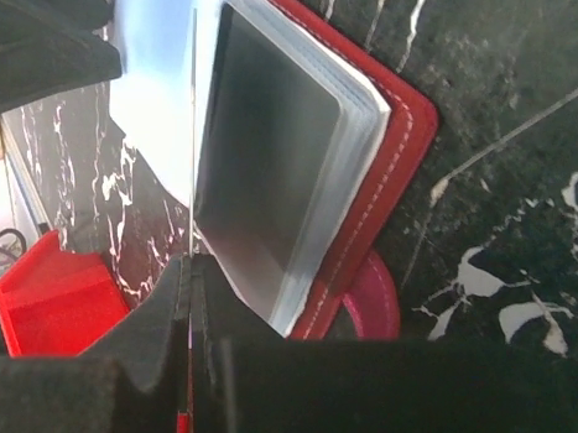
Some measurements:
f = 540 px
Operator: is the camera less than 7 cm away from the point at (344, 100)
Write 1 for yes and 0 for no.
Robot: 0
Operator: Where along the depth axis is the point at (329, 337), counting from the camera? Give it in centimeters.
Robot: 16.3 cm
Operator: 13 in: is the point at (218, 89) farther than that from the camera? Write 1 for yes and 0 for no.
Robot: 0
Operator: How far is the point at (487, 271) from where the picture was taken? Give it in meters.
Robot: 0.114 m
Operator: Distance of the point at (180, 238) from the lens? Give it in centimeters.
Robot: 24.2 cm
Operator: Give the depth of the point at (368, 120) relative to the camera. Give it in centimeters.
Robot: 11.3 cm
